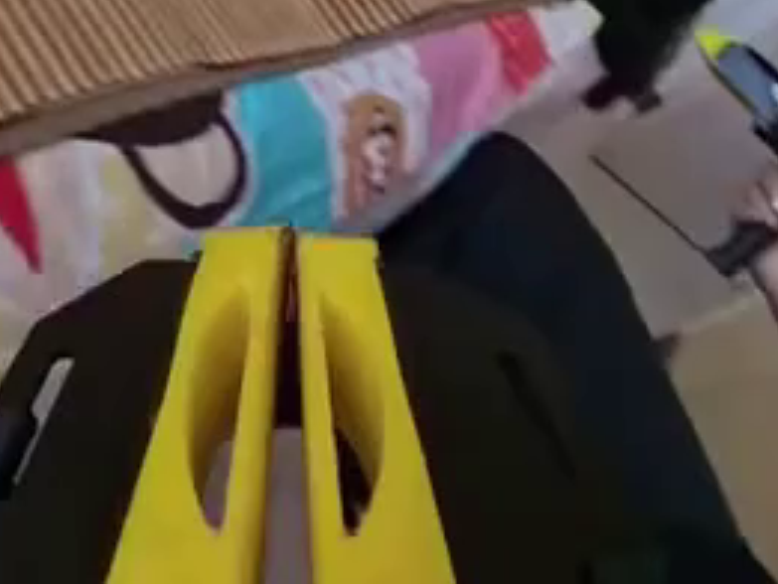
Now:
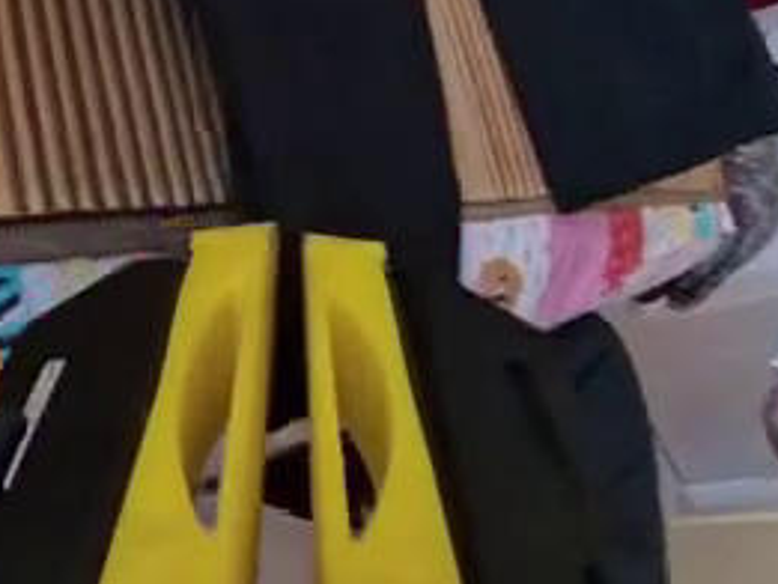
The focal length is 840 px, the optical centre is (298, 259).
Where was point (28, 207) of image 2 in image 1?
out of view
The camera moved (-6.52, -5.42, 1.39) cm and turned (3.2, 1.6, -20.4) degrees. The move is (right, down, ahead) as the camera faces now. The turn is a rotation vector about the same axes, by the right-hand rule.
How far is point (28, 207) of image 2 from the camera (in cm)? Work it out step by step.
Match in image 1: out of view, so can't triangulate
Estimated depth: about 23.1 cm
